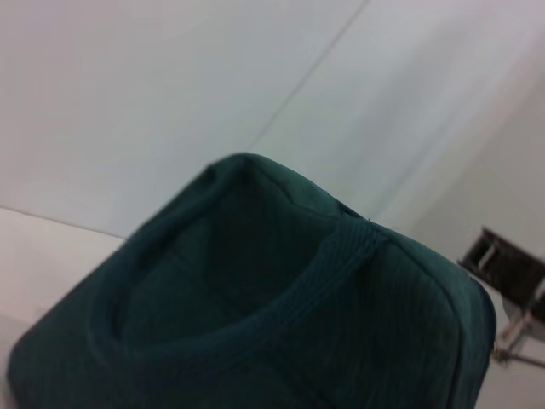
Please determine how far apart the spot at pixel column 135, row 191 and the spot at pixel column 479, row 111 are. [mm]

960 mm

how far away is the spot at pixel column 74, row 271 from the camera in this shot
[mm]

450 mm

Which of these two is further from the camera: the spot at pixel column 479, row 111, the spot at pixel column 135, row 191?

the spot at pixel column 479, row 111

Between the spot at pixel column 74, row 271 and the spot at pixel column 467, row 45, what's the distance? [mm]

794 mm

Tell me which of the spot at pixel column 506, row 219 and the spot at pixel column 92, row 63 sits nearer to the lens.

the spot at pixel column 92, row 63

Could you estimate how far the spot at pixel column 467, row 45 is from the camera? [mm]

937 mm

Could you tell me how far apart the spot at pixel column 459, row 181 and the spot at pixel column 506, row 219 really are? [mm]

165 mm

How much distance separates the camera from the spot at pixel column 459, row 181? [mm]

1515 mm

